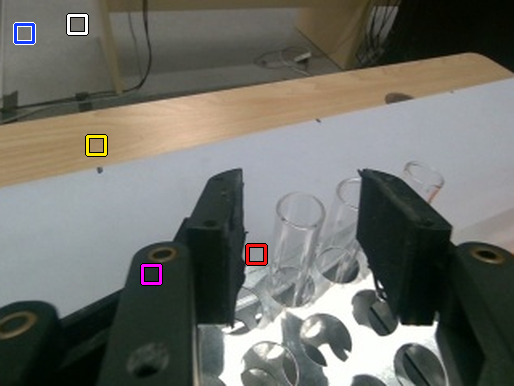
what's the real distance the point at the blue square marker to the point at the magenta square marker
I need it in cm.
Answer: 221.0 cm
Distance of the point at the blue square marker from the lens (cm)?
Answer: 177.1 cm
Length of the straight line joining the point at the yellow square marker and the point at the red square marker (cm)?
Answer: 18.2 cm
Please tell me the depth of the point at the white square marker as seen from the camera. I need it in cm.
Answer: 188.7 cm
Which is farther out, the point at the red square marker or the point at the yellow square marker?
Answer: The point at the yellow square marker
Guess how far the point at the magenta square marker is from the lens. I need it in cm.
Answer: 6.8 cm
